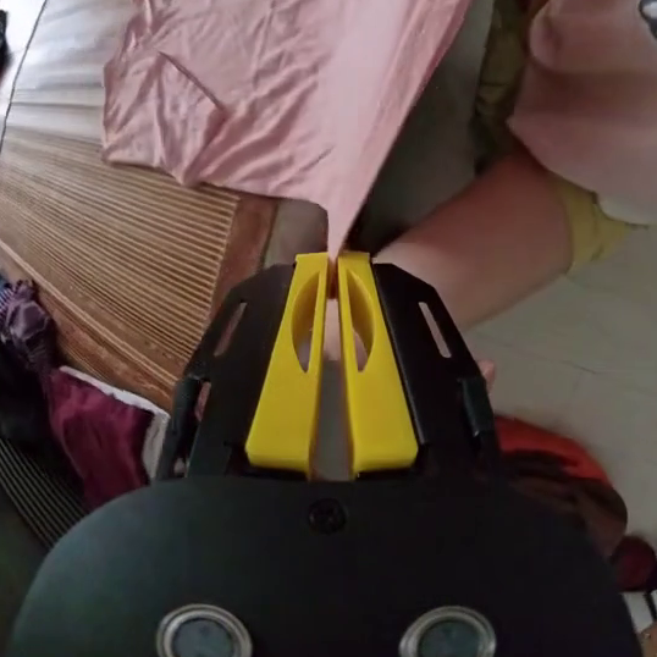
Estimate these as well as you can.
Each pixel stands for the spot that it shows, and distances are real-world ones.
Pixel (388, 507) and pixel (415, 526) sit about 6 millimeters from each other.
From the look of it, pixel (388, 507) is 55 millimeters from the camera.
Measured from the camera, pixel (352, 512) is 55 millimeters away.
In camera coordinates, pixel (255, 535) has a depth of 52 millimeters.
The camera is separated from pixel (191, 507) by 54 millimeters.
